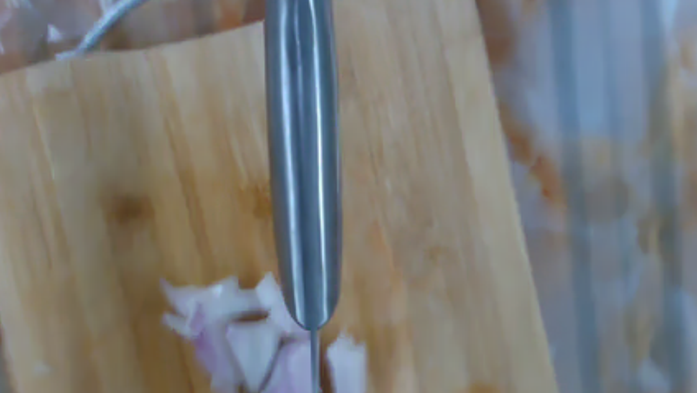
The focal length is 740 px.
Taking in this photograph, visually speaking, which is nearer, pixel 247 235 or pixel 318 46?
pixel 318 46

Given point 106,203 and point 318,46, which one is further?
point 106,203

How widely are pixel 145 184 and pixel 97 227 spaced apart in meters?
0.029

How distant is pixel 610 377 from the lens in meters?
0.346

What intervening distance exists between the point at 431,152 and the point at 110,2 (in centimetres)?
16.1

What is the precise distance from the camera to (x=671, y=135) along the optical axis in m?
0.345

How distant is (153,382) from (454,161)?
166 mm

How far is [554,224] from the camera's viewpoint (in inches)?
13.58

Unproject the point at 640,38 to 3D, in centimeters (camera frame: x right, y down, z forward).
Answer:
(13.1, -7.1, 34.4)

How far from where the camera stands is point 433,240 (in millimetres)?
327

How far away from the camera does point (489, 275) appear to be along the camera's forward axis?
1.076 ft

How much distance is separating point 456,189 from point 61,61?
182mm

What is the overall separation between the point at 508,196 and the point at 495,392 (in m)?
0.087

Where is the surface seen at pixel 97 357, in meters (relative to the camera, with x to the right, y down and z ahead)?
(-0.113, 0.072, 0.328)

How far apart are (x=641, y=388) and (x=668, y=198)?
89mm

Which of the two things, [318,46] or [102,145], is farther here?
[102,145]

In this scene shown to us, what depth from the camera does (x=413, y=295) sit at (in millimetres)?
328

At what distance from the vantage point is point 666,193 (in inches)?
13.58

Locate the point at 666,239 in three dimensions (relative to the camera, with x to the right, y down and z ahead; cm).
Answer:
(14.5, 2.0, 34.5)

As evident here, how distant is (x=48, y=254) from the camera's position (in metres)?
0.328

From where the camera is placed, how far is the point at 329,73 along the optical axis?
0.162 meters
